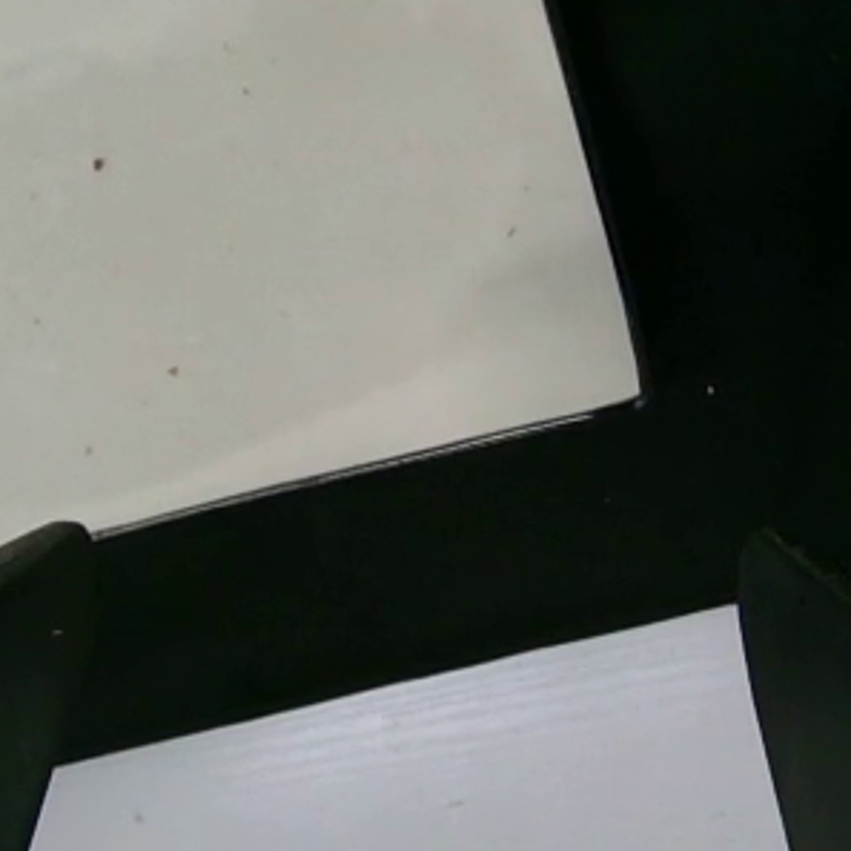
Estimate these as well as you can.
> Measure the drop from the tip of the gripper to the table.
about 0.128 m
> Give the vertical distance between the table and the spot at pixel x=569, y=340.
about 0.022 m
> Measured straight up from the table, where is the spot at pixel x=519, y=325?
about 0.020 m
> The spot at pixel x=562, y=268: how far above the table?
about 0.021 m
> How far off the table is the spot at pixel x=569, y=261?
about 0.021 m
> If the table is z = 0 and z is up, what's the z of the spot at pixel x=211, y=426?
about 0.016 m
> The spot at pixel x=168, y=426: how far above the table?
about 0.015 m
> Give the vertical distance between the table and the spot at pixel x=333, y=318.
about 0.016 m
